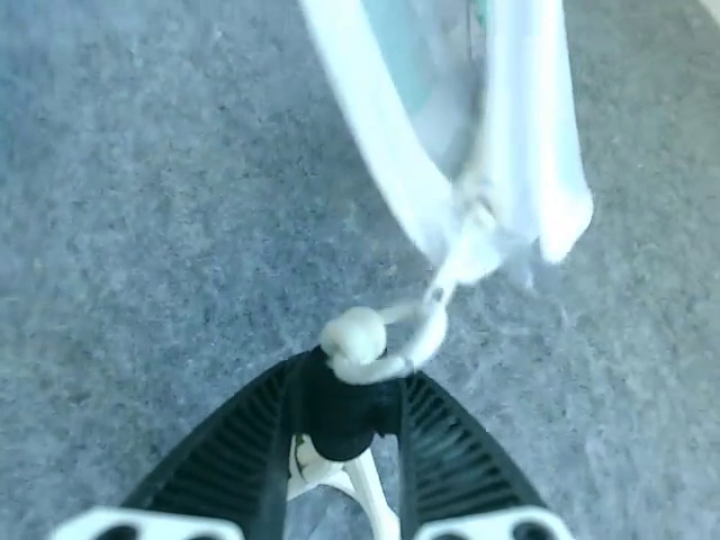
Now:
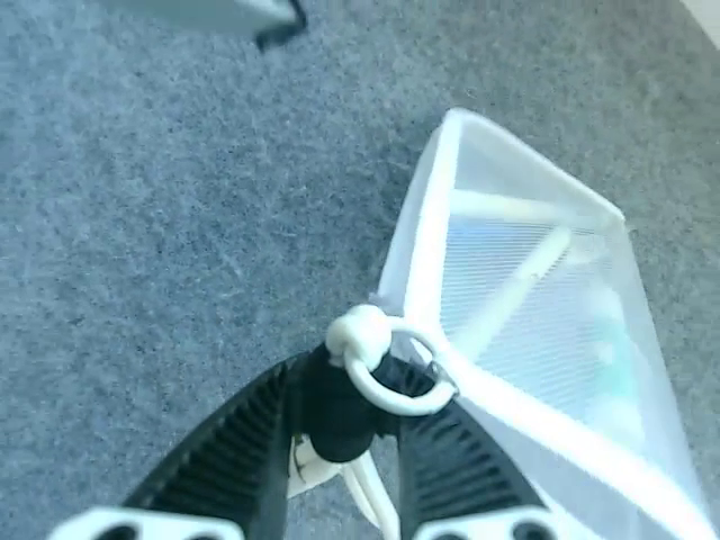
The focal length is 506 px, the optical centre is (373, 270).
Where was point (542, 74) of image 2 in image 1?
[665, 182]
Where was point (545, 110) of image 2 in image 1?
[668, 221]
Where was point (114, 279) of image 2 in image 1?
[142, 348]
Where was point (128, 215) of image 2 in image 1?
[177, 268]
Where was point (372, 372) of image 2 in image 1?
moved
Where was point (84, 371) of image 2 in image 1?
[75, 472]
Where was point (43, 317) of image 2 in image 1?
[38, 386]
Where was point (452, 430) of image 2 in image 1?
on the gripper
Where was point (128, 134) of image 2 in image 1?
[197, 173]
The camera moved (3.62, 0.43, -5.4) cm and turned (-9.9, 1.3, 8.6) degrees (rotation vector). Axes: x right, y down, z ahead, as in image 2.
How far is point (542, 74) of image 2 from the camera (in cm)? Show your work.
In image 1: (665, 182)
Lens distortion: small
Without the rotation = (665, 182) rotated by (9.9, -1.3, -8.6) degrees = (641, 46)
Shift in x = 641 - 542 = 99 px
Pixels from centre = 641 - 373 = 268 px
Depth = (focal length * move right - pixels from centre * move ahead) / shift = (506 * 3.62 - 268 * (-5.4)) / 99 = (1831.72 - (-1447.2)) / 99 = 3278.92 / 99 = 33.1 cm
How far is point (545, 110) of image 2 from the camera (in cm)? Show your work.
In image 1: (668, 221)
Lens distortion: small
Without the rotation = (668, 221) rotated by (9.9, -1.3, -8.6) degrees = (647, 87)
Shift in x = 647 - 545 = 102 px
Pixels from centre = 647 - 373 = 274 px
Depth = (focal length * move right - pixels from centre * move ahead) / shift = (506 * 3.62 - 274 * (-5.4)) / 102 = (1831.72 - (-1479.6)) / 102 = 3311.32 / 102 = 32.5 cm
